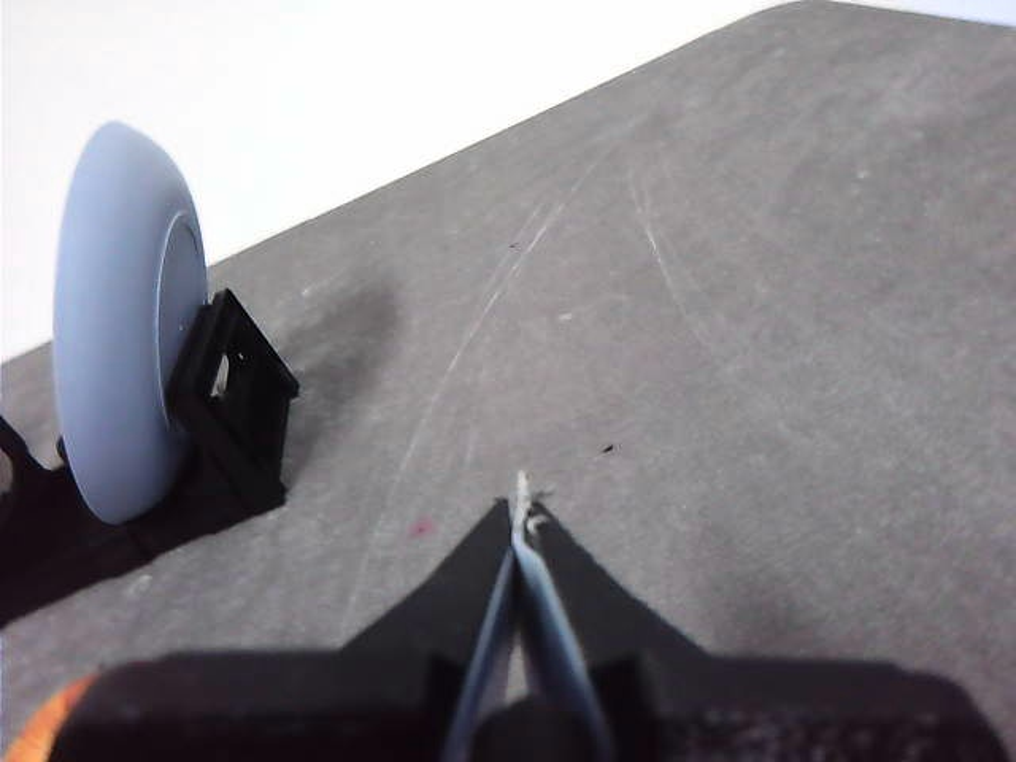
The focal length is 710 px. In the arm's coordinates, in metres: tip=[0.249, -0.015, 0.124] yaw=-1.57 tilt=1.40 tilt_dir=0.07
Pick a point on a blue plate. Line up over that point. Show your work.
Blue plate: at (119, 318)
Where the gripper would land: below the image
Gap right in the image ≈ -0.165 m
Gap up in the image ≈ 0.159 m
Image right, in the arm's axes = (cos(yaw), sin(yaw)) = (cos(-1.57), sin(-1.57)) = (0.001, -1.000)
Image up, in the arm's axes = (-sin(yaw), cos(yaw)) = (1.000, 0.001)
Move = gap right * image right + gap up * image up = -0.165 * (0.001, -1.000) + 0.159 * (1.000, 0.001) = (0.159, 0.165) m
Target = tip + move = (0.249, -0.015) + (0.159, 0.165) = (0.408, 0.150) m
Distance to move = sqrt(0.159^2 + 0.165^2) = 0.229 m
Lined up before the move (within 0.02 m)? 0.229 >= 0.02, so no
